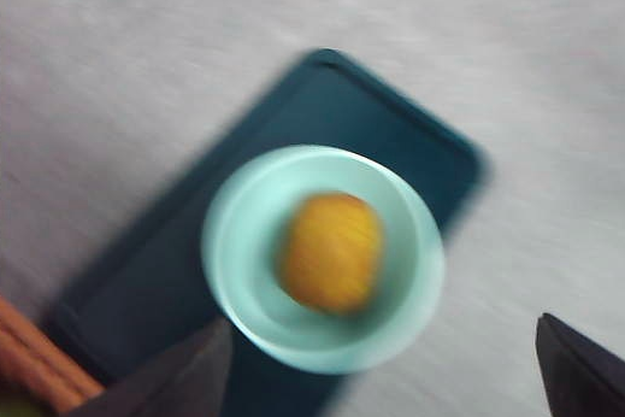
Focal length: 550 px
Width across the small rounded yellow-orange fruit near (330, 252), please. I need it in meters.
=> around 0.060 m
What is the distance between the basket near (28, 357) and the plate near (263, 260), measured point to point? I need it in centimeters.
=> around 12.5 cm
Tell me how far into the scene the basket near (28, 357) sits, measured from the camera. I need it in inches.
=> around 9.8 in
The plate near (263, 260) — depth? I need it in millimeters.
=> around 332 mm
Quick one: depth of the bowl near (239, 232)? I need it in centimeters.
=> around 31.2 cm
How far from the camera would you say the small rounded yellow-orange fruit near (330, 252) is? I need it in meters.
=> around 0.306 m
